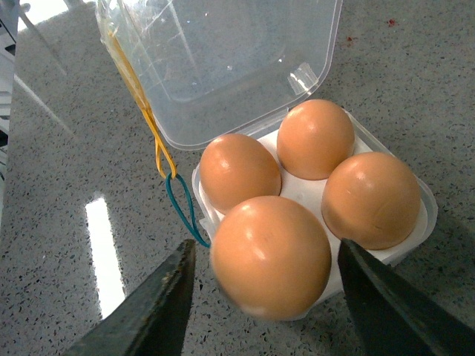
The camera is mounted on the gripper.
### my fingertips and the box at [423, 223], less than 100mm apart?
Yes

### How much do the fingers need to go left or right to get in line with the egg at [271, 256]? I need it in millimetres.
Close to 2mm right.

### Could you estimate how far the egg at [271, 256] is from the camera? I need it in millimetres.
It's 88mm away.

